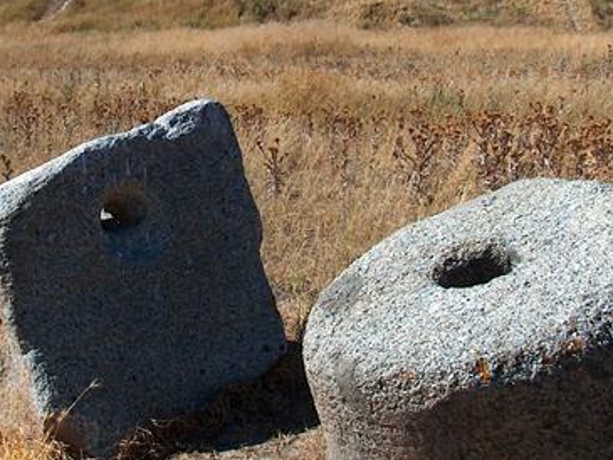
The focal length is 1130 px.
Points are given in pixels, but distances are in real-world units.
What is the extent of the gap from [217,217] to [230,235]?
0.35 feet

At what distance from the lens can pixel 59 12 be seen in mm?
45494

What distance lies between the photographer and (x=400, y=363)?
2.58 meters

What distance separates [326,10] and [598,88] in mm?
27203

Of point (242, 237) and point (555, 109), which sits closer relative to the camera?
point (242, 237)

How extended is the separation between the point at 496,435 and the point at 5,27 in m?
42.1

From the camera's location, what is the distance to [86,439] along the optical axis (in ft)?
14.8

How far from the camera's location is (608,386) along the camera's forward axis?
2.48m

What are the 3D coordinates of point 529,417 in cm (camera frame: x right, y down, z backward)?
(48, 40, -248)

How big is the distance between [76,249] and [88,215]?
14cm

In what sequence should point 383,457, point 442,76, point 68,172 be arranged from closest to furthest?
1. point 383,457
2. point 68,172
3. point 442,76

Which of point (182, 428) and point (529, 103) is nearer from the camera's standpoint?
point (182, 428)

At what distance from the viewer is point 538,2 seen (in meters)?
40.9

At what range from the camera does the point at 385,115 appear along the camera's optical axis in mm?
12636

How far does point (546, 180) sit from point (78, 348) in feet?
6.86

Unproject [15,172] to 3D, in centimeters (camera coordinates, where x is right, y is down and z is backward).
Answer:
(-256, -51, -985)

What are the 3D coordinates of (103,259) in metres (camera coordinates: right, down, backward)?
(-0.84, 0.12, -4.62)

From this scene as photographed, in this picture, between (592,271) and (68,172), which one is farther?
(68,172)

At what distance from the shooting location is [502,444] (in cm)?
251

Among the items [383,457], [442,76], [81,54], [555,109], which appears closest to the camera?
[383,457]

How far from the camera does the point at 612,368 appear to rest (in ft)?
8.10

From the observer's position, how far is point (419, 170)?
792 cm

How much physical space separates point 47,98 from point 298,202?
7226 millimetres
